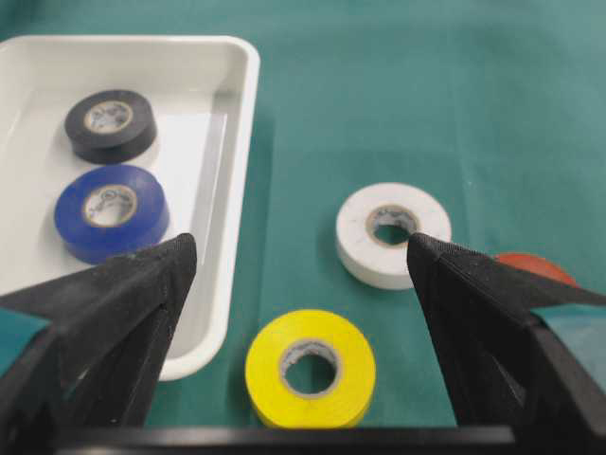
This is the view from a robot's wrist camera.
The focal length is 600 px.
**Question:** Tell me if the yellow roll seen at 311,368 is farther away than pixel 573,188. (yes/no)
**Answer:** no

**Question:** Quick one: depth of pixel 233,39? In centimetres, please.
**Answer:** 49.2

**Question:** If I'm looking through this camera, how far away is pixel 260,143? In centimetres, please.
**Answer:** 48.1

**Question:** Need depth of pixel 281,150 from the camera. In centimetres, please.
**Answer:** 47.6

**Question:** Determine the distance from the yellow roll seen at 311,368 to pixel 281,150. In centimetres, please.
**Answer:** 18.4

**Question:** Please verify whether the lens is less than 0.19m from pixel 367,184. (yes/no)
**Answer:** no

